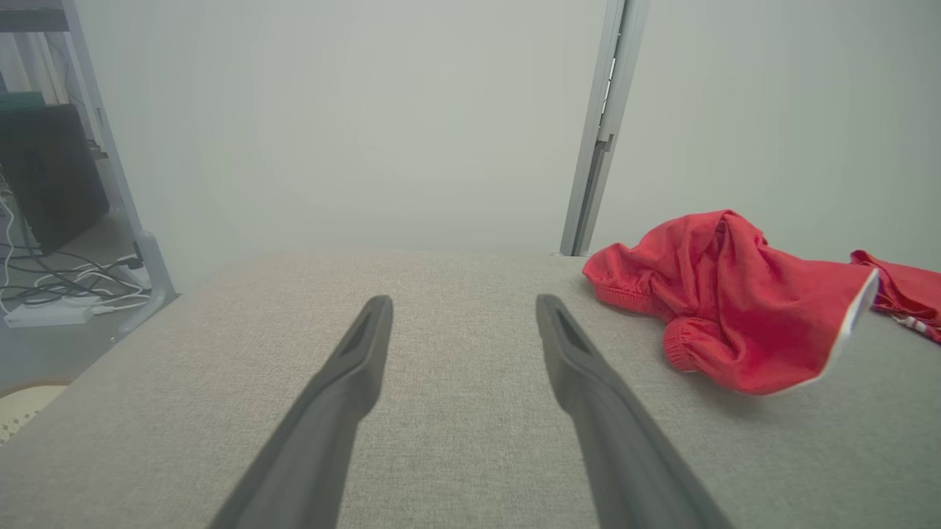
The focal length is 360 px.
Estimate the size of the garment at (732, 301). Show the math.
Real span: about 19.4 cm
Edge pixels: (605, 248), (840, 347)
Apparent span = sqrt((840 - 605)^2 + (347 - 248)^2) = 255 px
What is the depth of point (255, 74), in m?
0.662
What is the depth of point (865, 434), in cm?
23.9
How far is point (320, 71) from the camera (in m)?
0.662
